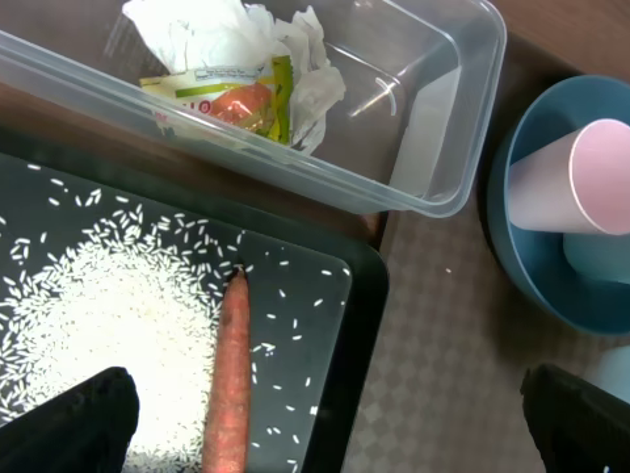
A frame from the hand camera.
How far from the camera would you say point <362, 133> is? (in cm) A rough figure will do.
32 centimeters

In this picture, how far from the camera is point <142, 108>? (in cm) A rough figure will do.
20 centimeters

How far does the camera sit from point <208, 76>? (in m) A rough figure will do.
0.24 meters

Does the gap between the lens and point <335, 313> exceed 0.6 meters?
no

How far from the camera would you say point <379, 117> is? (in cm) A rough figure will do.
32 centimeters

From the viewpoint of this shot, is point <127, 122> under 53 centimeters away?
yes

